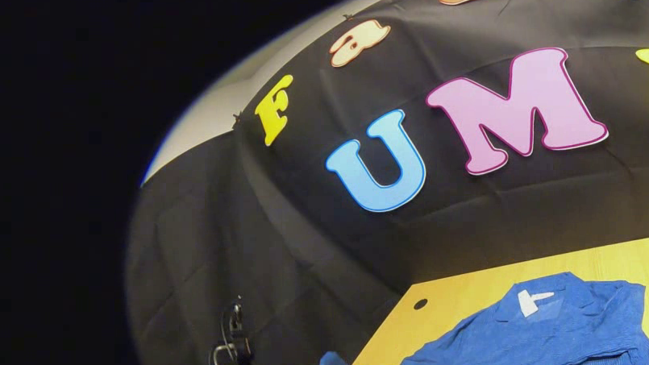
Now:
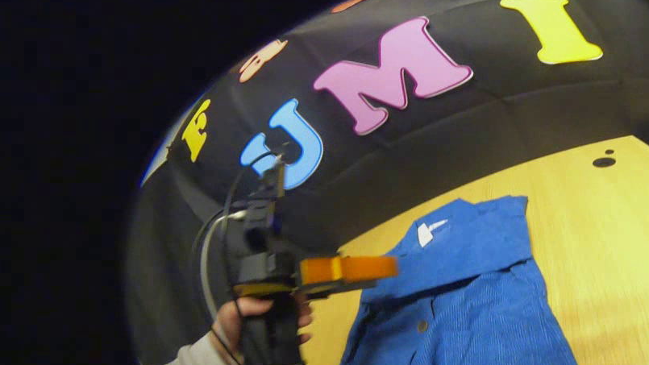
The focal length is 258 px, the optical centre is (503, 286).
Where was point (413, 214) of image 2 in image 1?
[513, 274]
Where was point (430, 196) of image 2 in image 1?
[531, 256]
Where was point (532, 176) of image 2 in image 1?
[644, 260]
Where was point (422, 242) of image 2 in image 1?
[525, 312]
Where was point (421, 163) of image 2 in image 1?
[530, 221]
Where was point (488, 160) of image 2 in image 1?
[600, 231]
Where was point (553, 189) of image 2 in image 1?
out of view
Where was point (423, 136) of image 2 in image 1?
[541, 192]
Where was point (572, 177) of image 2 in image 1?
out of view
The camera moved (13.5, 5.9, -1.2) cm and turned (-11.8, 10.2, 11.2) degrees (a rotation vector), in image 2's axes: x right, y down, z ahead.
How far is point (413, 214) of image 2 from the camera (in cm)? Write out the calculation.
Match in image 1: (513, 274)
Lens distortion: too large to triangulate
Depth by eye ≈ 73.1 cm
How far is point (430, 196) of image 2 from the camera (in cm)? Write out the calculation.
Match in image 1: (531, 256)
Lens distortion: too large to triangulate
Depth by eye ≈ 72.8 cm
